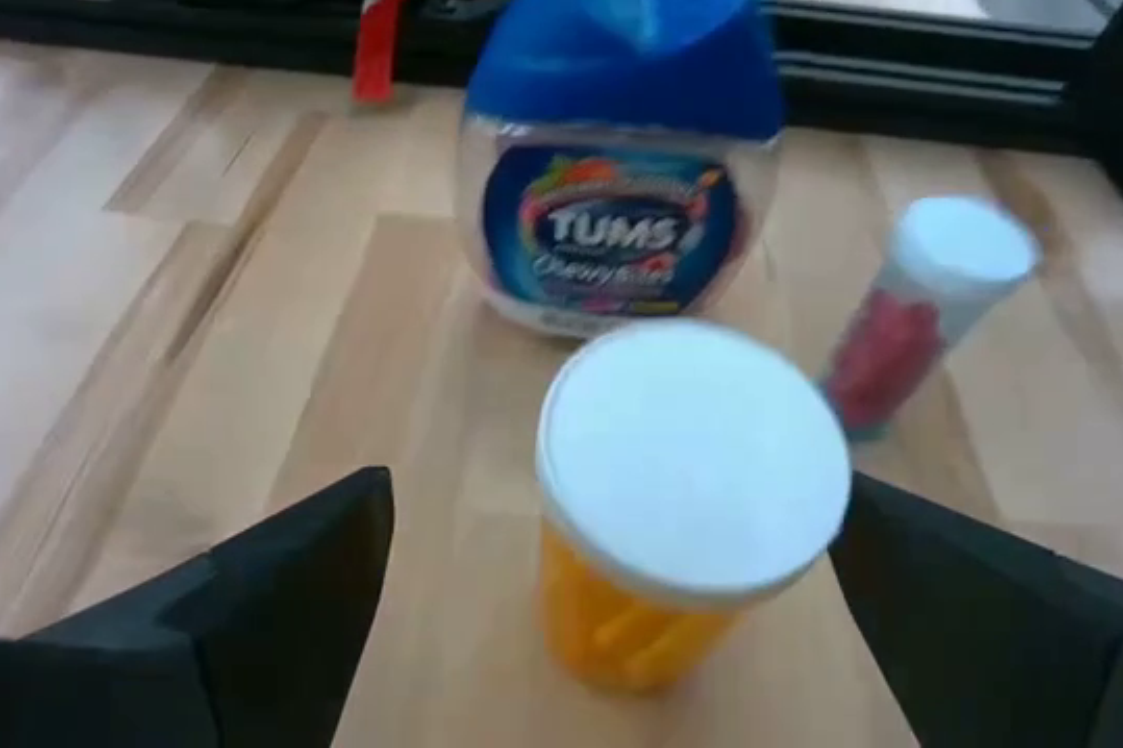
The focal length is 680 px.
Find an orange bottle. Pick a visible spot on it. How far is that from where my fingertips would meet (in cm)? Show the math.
Where the fingertips would meet: pixel (612, 497), depth ≈ 11.0 cm
Orange bottle: pixel (680, 509), depth ≈ 9.1 cm
Ahead = object depth - fingertip depth = 9.1 - 11.0 = -1.9 cm
Right of the fingertips ≈ 0.8 cm
Down from the fingertips ≈ -0.1 cm
Distance = √(ahead² + right² + down²) = √((-1.9)² + 0.8² + (-0.1)²) = 2.1 cm
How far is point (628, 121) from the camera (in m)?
0.134
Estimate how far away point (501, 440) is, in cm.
17.0
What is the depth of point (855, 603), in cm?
9.7
